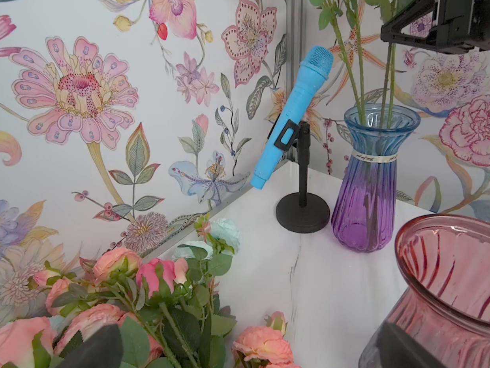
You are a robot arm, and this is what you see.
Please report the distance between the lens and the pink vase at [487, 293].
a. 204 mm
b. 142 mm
a

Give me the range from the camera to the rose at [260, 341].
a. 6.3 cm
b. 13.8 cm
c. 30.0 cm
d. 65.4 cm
c

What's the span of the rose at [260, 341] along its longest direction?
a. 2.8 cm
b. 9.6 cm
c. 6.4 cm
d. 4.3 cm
c

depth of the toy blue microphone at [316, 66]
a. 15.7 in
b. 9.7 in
a

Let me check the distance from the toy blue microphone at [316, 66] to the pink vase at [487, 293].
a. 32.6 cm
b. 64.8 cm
a

